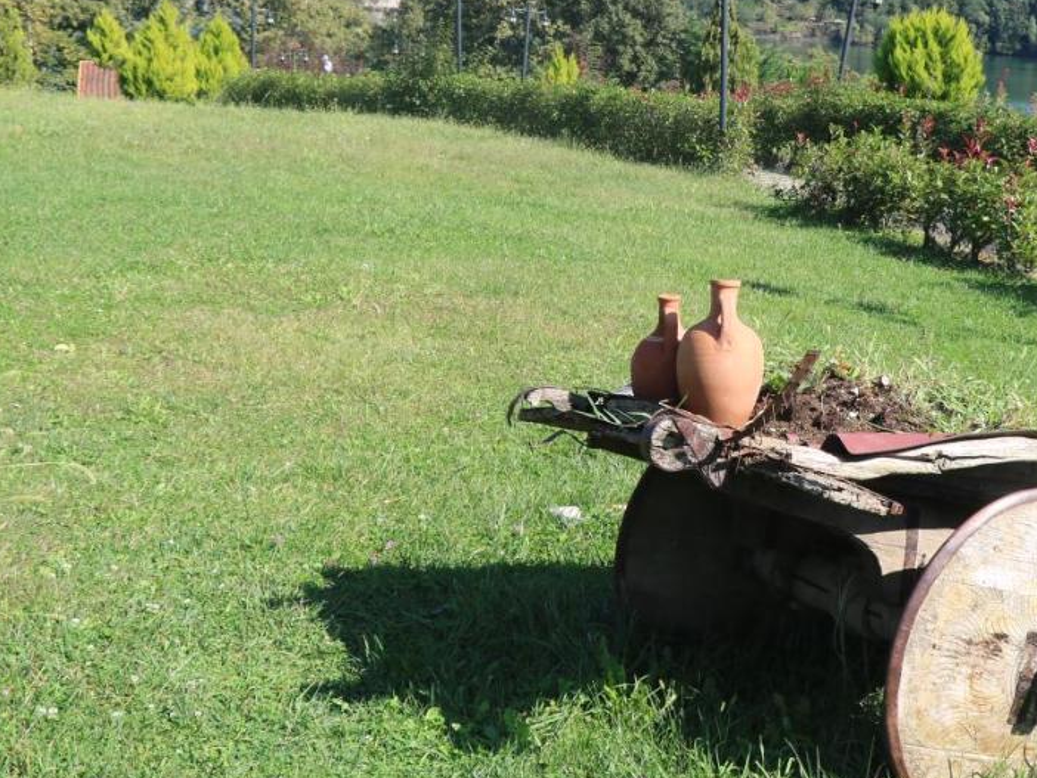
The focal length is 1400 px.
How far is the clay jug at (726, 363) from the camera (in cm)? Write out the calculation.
Endpoints: (740, 281), (703, 417)
True span ≈ 33.7 cm
Apparent span = √((740 − 703)² + (417 − 281)²) = 141 px
Depth = focal length × true span / apparent span = 1400 × 33.7 / 141 = 334.6 cm
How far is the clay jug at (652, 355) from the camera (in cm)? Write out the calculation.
Endpoints: (661, 294), (654, 402)
True span ≈ 27.4 cm
Apparent span = √((661 − 654)² + (402 − 294)²) = 108 px
Depth = focal length × true span / apparent span = 1400 × 27.4 / 108 = 355.2 cm
